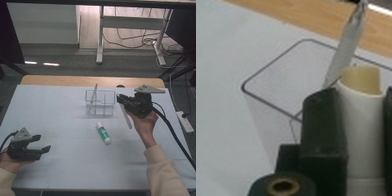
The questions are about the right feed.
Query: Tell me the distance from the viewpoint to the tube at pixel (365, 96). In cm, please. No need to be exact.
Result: Close to 9cm.
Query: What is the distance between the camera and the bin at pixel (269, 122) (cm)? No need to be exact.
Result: I'd estimate 24cm.
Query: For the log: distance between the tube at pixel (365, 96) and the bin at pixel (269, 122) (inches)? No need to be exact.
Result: They're about 6in apart.
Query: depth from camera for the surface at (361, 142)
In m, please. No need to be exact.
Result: Estimated at 0.09m.
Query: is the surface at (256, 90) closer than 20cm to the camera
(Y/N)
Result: N.
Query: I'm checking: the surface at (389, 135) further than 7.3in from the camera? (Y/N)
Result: N.
